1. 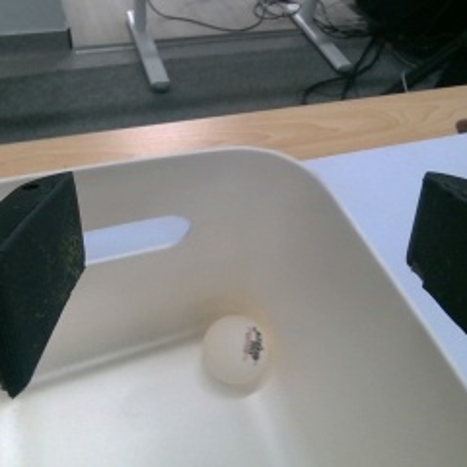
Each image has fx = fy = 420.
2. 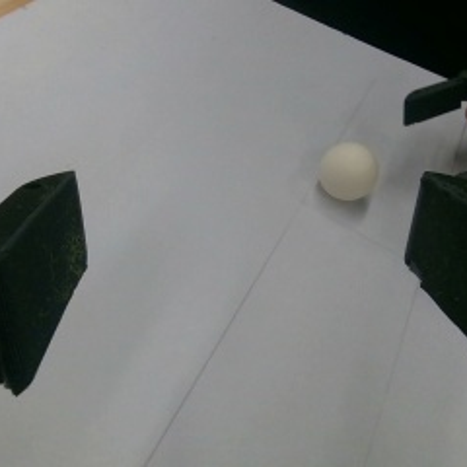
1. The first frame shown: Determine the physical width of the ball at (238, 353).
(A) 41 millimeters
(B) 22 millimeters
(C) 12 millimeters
A
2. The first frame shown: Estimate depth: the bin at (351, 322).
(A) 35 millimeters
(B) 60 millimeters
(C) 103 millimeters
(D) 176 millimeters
D
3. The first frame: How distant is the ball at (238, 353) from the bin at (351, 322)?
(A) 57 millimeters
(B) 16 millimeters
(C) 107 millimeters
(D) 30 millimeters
C
